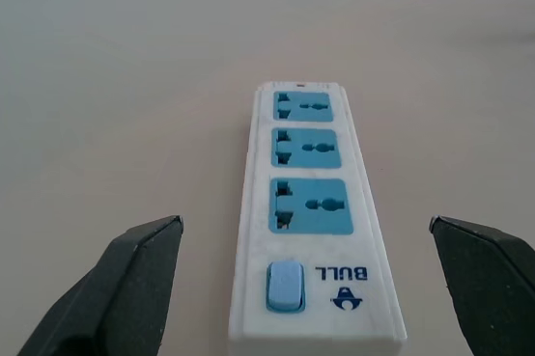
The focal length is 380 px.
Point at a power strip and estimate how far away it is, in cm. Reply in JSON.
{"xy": [316, 314], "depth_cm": 11.9}
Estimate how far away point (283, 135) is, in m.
0.20
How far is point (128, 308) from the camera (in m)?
0.07
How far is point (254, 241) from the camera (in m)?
0.14
